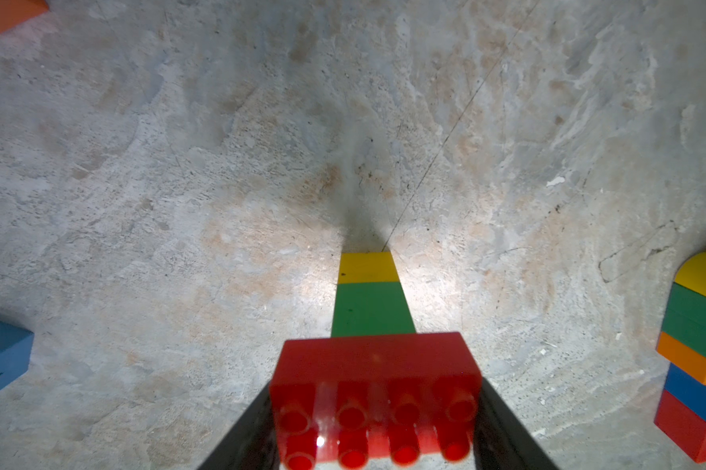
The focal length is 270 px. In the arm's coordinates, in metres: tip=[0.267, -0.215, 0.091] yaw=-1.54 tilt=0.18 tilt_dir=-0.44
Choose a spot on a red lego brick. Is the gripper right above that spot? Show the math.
Red lego brick: pixel (369, 396)
Where the gripper would land: (377, 388)
Gap right in the picture ≈ -0.004 m
Gap up in the picture ≈ 0.009 m (as if seen from straight overhead; perspective puts the point's pixel below the landing spot)
Picture right, in the arm's axes = (cos(yaw), sin(yaw)) = (cos(-1.54), sin(-1.54)) = (0.031, -1.000)
Picture up, in the arm's axes = (-sin(yaw), cos(yaw)) = (1.000, 0.031)
Move = gap right * picture right + gap up * picture up = -0.004 * (0.031, -1.000) + 0.009 * (1.000, 0.031) = (0.009, 0.004) m
Goal = tip + move = (0.267, -0.215) + (0.009, 0.004) = (0.276, -0.211) m
Length of the move = sqrt(0.009^2 + 0.004^2) = 0.010 m
Lined up (within 0.02 m)? 0.010 < 0.02, so yes
